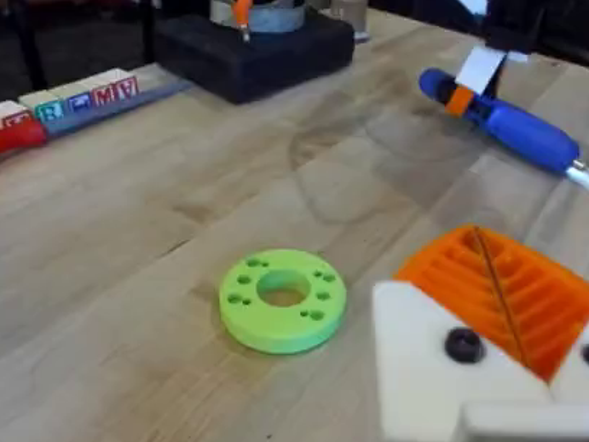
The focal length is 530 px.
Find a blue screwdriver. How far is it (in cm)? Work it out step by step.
Position in the image: (540, 140)
Edge pixels: (497, 139), (513, 105)
Size in pixels = √((513 − 497)² + (139 − 105)²) = 38 px
Real size ≈ 4.0 cm
Distance = focal length × real size / size in pixels = 530 × 4.0 / 38 = 55.8 cm
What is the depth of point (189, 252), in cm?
42.2
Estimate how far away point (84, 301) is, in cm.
37.2
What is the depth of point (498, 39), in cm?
53.0
